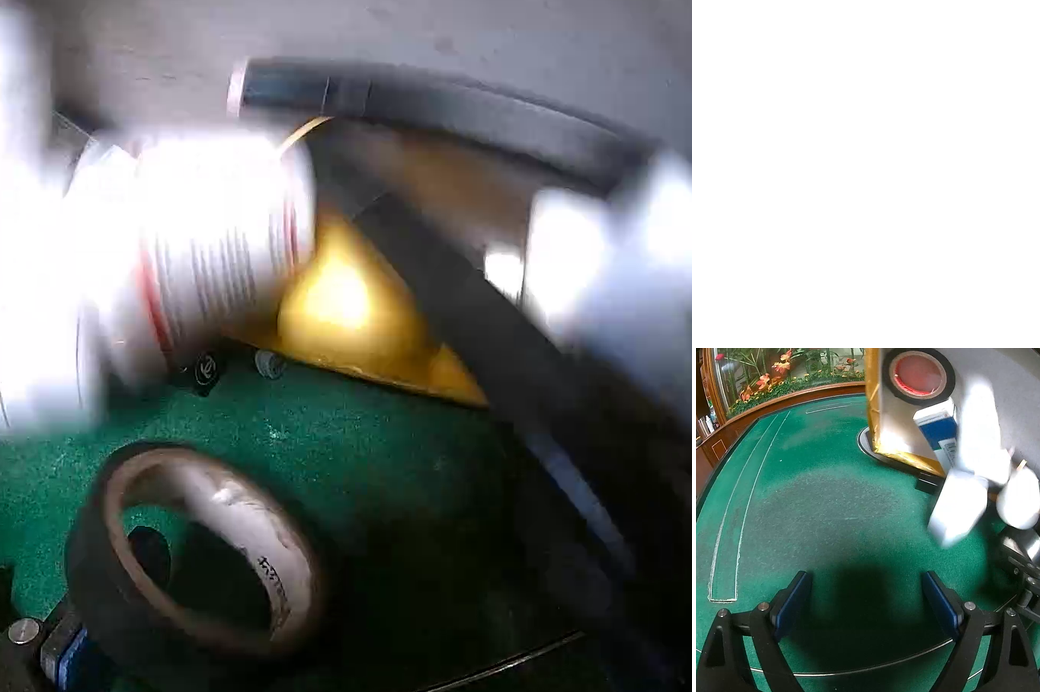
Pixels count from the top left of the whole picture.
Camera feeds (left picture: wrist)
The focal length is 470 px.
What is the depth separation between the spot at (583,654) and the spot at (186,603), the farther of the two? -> 0.9 inches.
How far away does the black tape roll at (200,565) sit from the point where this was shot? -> 4.7 inches.
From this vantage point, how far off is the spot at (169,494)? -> 4.5 inches.
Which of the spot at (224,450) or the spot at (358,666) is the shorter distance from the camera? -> The spot at (358,666).
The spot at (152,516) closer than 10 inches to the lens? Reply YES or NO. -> YES.
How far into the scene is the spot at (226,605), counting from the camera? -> 4.4 inches.
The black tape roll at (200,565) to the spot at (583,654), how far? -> 4.3 inches.
